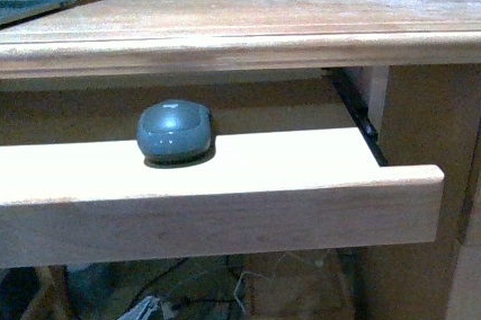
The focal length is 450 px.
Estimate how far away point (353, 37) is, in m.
0.352
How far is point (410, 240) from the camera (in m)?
0.293
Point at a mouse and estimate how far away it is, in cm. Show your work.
Pixel: (175, 126)
Edge pixels: (137, 132), (211, 132)
Apparent span = 211 − 137 = 74 px
Real span ≈ 5.3 cm
Depth = focal length × real span ÷ apparent span = 450 × 5.3 ÷ 74 = 32.2 cm
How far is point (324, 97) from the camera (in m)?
0.462
